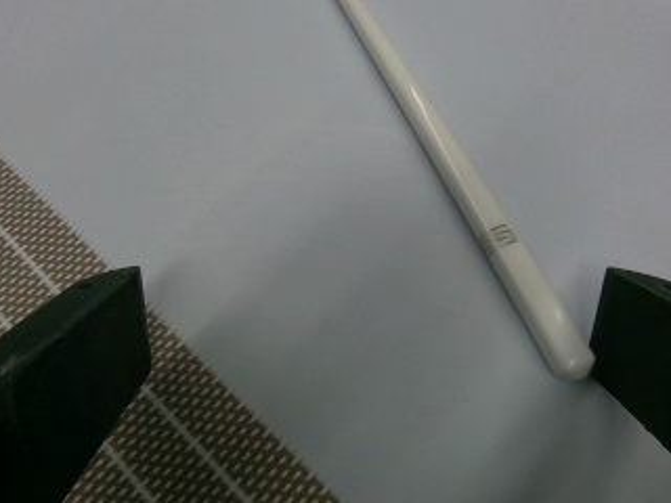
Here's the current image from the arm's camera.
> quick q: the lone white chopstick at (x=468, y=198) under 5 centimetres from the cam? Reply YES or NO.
NO
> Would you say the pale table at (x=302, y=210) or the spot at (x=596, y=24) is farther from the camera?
The spot at (x=596, y=24)
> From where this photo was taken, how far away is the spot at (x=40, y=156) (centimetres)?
12.6 centimetres
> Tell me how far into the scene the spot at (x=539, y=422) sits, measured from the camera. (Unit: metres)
0.094 metres
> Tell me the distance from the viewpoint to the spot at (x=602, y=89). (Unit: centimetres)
12.9 centimetres
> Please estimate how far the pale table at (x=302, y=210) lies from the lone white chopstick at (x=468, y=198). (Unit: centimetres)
4.2 centimetres
